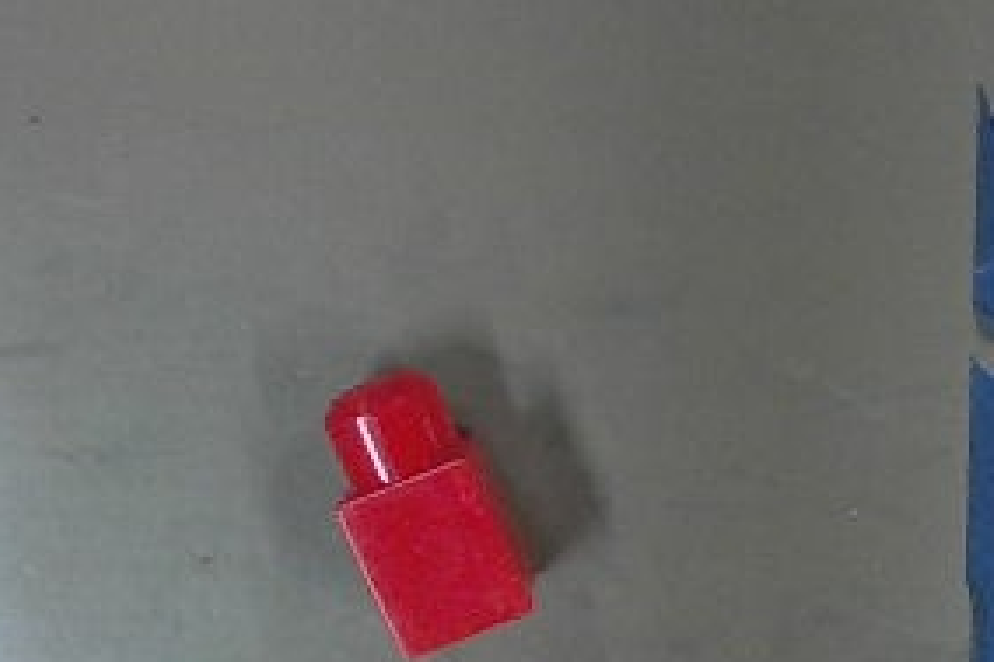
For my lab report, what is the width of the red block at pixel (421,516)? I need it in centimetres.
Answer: 3
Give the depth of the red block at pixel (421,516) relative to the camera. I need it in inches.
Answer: 14
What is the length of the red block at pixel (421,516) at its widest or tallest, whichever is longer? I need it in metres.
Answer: 0.06
